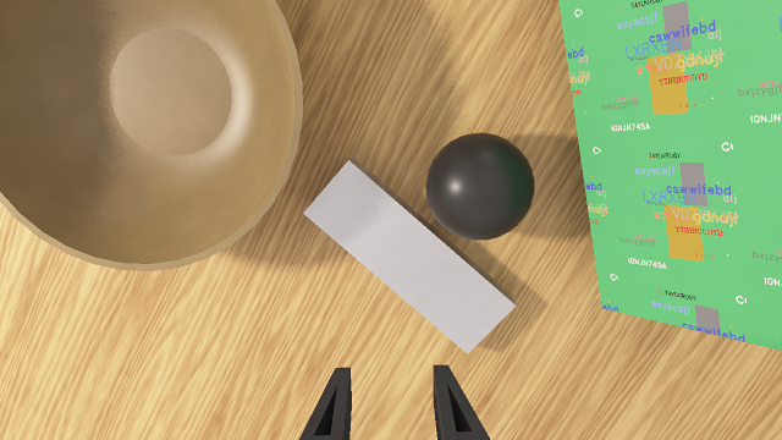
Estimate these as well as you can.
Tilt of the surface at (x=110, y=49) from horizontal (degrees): 6
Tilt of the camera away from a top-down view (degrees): 14
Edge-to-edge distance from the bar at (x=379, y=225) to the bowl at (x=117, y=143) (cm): 2.3
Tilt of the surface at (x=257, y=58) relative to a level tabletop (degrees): 42
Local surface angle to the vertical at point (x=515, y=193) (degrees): 54
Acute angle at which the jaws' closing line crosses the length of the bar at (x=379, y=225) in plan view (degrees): 42
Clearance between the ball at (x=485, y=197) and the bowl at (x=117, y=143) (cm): 5.2
